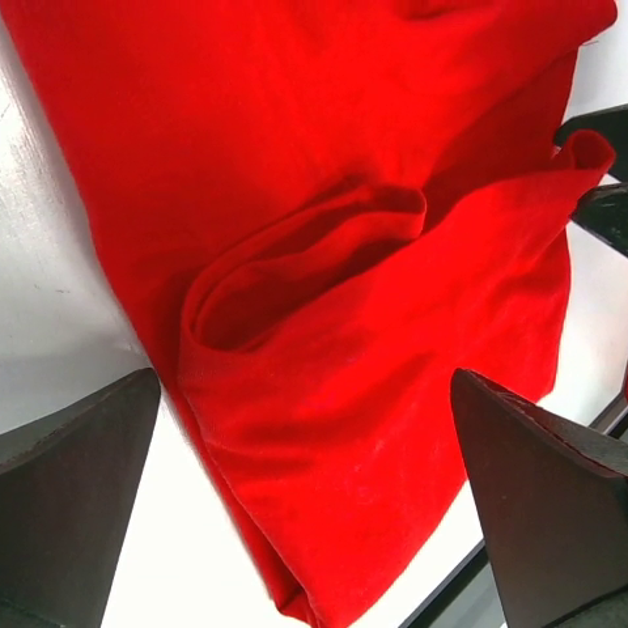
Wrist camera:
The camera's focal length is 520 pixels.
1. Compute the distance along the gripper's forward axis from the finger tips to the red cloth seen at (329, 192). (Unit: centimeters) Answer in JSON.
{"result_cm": 4.2}
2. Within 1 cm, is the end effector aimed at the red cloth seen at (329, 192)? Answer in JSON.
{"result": false}
